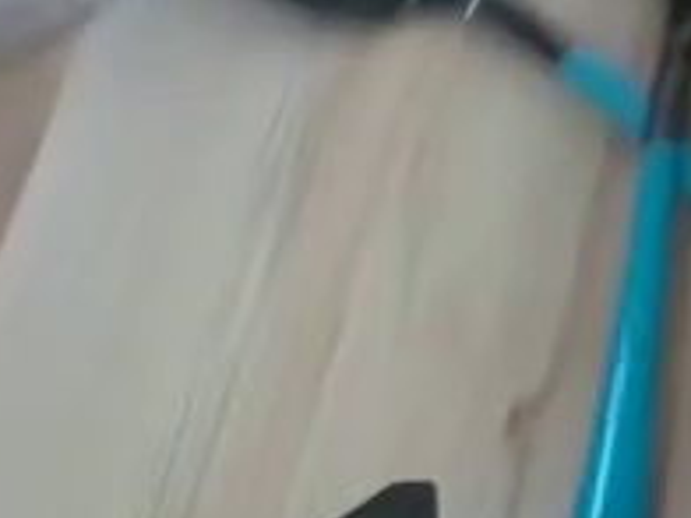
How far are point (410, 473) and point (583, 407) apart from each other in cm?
2.5

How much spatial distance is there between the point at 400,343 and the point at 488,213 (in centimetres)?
2.2

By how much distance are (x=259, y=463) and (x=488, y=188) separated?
5.0 centimetres

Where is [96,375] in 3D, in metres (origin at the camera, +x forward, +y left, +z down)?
(0.182, 0.036, 0.018)

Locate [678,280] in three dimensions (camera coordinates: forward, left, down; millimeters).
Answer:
(143, -43, 3)

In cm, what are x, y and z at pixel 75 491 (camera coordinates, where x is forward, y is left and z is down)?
(17.5, 3.8, 3.4)

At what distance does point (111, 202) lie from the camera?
7.61 inches

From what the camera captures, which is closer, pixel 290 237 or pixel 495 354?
pixel 495 354

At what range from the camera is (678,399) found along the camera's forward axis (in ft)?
0.450

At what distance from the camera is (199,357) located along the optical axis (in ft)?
0.570

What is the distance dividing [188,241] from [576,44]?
66mm

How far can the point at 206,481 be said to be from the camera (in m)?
0.165

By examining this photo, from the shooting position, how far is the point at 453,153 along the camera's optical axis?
16.7cm

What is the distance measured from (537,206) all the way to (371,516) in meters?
0.072

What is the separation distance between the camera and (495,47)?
17.0 cm

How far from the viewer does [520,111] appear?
0.164m

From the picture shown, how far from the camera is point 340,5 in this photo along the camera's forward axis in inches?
7.21

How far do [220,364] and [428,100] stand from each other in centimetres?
4.9

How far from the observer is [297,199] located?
0.177 meters

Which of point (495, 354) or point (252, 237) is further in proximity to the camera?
point (252, 237)
